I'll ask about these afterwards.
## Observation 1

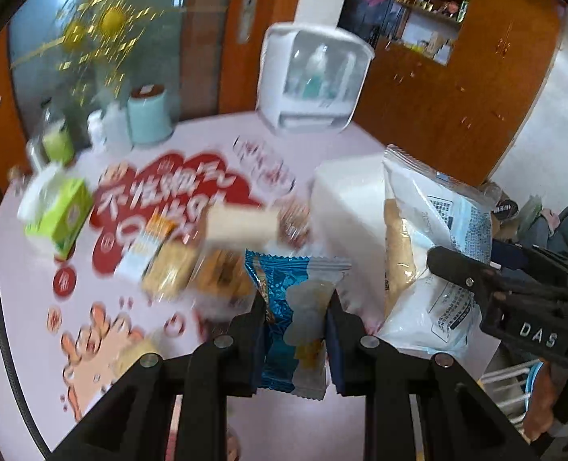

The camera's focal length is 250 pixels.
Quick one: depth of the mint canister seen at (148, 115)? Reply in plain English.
The image puts the mint canister seen at (148, 115) at a depth of 464 mm.
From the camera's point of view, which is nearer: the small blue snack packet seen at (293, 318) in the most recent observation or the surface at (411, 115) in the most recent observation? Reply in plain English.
Between the small blue snack packet seen at (293, 318) in the most recent observation and the surface at (411, 115) in the most recent observation, the one closer to the camera is the small blue snack packet seen at (293, 318) in the most recent observation.
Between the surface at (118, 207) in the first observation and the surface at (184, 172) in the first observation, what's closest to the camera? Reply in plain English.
The nearer to the camera, of the surface at (118, 207) in the first observation and the surface at (184, 172) in the first observation, is the surface at (118, 207) in the first observation.
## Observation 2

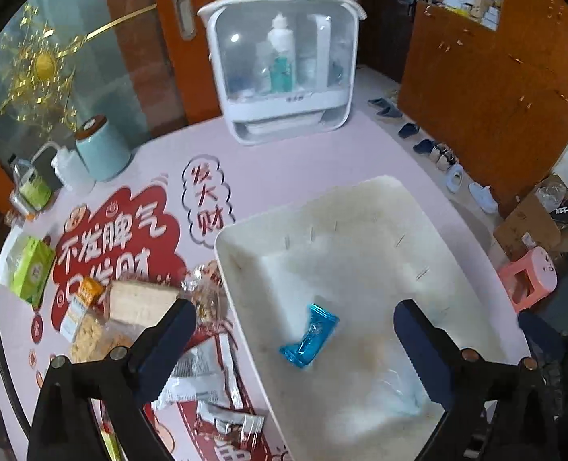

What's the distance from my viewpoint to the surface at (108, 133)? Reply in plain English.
The distance from the camera to the surface at (108, 133) is 405 mm.
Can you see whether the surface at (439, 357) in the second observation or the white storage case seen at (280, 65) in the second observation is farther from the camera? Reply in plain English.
Of the surface at (439, 357) in the second observation and the white storage case seen at (280, 65) in the second observation, the more distant from the viewpoint is the white storage case seen at (280, 65) in the second observation.
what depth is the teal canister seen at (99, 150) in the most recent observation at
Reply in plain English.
The teal canister seen at (99, 150) in the most recent observation lies at roughly 405 mm from the camera.
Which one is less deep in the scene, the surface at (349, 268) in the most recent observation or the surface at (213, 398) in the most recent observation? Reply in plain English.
Between the surface at (213, 398) in the most recent observation and the surface at (349, 268) in the most recent observation, the nearer to the camera turns out to be the surface at (213, 398) in the most recent observation.
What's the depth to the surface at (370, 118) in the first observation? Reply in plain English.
The distance from the camera to the surface at (370, 118) in the first observation is 2074 mm.
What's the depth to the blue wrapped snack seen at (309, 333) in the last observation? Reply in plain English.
The camera depth at the blue wrapped snack seen at (309, 333) in the last observation is 264 mm.
